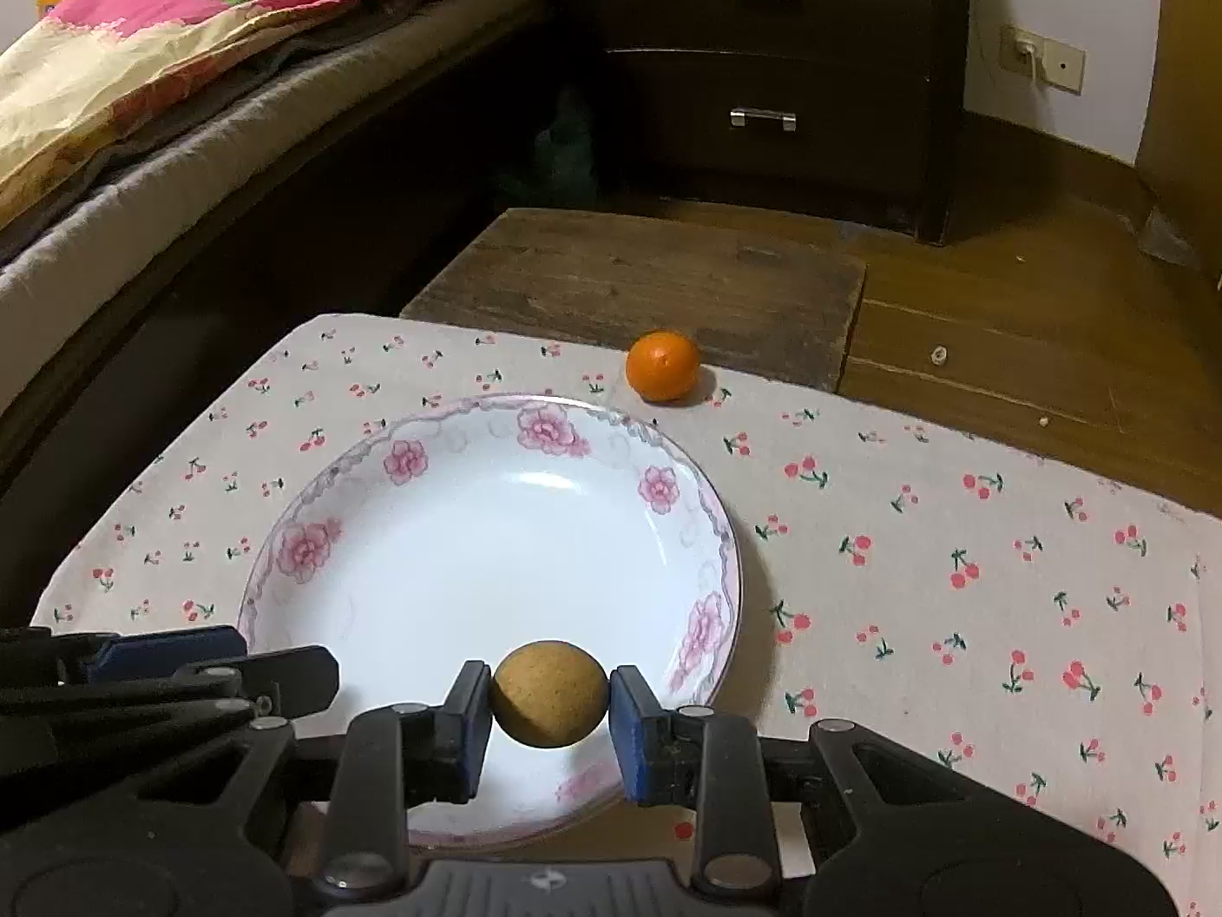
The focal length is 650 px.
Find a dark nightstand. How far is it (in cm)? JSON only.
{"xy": [767, 56], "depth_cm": 65.2}
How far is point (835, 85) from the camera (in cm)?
64.6
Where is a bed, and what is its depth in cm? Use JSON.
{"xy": [64, 143], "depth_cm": 27.5}
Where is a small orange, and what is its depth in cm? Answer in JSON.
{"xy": [660, 366], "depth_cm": 28.8}
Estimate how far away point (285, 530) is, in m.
0.255
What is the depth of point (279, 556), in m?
0.251
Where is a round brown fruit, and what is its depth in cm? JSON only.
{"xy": [548, 695], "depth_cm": 13.5}
